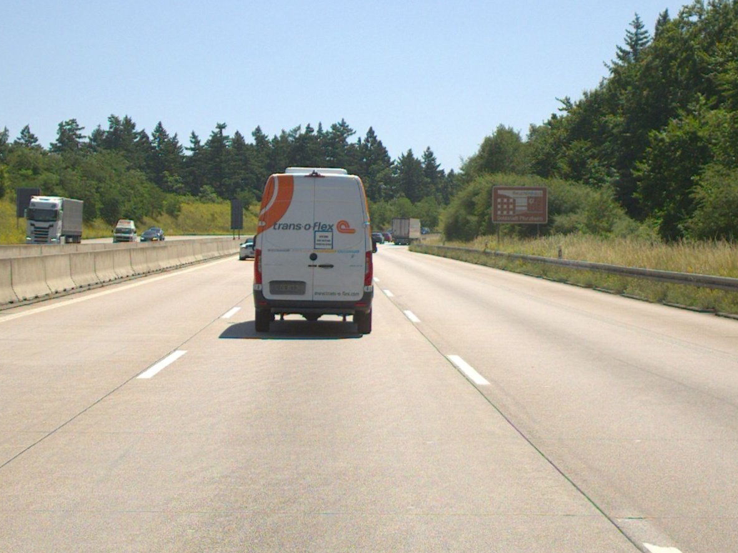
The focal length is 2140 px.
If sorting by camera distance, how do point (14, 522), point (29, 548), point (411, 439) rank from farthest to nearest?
point (411, 439) > point (14, 522) > point (29, 548)

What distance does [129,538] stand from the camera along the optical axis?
433 inches

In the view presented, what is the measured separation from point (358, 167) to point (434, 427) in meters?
19.2

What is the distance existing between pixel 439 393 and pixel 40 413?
4.82 m

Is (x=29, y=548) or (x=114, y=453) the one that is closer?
(x=29, y=548)

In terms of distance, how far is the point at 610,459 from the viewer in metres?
15.6

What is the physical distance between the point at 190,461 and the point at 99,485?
5.34 ft

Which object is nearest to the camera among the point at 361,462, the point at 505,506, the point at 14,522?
the point at 14,522

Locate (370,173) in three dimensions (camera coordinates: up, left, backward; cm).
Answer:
(159, -2, -3330)

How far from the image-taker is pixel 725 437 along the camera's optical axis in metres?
17.6

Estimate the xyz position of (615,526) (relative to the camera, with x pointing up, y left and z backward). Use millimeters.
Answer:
(-1367, -1356, -11807)

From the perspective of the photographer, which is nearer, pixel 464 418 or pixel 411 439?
pixel 411 439

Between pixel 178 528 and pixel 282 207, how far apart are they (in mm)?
21924

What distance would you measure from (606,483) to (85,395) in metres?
7.69

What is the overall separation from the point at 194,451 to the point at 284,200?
702 inches

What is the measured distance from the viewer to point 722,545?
11080 millimetres

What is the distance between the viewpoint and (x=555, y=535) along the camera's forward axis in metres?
11.4

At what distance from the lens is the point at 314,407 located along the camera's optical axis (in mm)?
19942

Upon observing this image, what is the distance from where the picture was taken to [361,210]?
33197 mm

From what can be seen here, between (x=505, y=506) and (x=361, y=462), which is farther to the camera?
(x=361, y=462)

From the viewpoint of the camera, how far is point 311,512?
12.2 m

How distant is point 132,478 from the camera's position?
13746mm

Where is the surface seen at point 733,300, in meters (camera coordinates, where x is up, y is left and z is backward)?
(-0.57, -8.56, -50.46)
